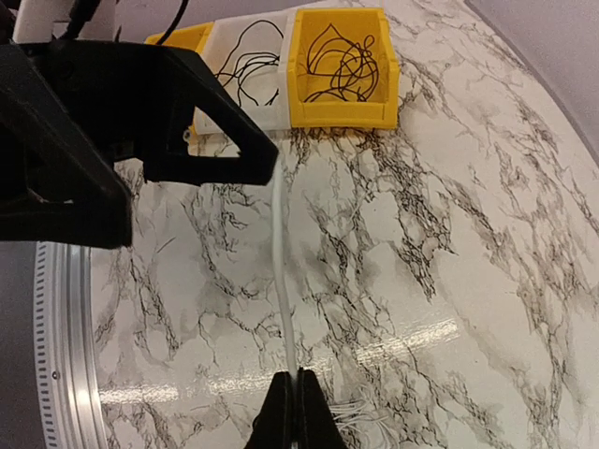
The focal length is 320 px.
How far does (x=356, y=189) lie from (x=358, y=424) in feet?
0.789

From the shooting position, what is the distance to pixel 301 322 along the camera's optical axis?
30.0 centimetres

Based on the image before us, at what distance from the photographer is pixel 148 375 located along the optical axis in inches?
11.76

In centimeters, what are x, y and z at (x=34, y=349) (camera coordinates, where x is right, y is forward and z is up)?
(-36.6, 33.1, -18.1)

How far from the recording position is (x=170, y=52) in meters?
0.123

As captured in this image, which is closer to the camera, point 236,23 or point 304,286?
point 304,286

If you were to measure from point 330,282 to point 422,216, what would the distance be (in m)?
0.119

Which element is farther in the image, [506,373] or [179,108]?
[506,373]

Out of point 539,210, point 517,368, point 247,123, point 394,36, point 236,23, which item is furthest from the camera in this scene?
point 394,36

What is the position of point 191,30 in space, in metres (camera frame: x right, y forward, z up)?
(-0.151, 0.410, 0.287)

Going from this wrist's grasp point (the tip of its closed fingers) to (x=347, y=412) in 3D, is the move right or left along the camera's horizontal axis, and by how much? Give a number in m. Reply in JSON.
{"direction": "right", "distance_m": 0.050}

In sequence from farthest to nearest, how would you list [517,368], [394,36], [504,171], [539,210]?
[394,36]
[504,171]
[539,210]
[517,368]

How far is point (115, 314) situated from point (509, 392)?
1.429 ft

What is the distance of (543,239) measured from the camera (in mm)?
286

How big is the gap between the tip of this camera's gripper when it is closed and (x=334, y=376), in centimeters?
20.7

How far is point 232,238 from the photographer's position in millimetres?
346

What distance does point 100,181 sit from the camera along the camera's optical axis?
61 mm

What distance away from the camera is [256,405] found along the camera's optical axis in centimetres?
27.4

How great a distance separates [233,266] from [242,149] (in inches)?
9.06

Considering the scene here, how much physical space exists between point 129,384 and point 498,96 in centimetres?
59.6

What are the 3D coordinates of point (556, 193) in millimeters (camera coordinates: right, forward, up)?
(324, 302, 35)

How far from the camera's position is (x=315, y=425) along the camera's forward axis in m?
0.064

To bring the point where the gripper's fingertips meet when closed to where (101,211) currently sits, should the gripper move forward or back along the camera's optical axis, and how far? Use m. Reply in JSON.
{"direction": "back", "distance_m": 0.031}

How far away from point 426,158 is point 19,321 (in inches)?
24.17

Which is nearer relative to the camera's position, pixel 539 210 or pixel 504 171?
pixel 539 210

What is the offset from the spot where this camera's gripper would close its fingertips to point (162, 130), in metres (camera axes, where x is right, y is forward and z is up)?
(-0.061, 0.044, 0.094)

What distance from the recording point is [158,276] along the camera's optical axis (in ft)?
1.123
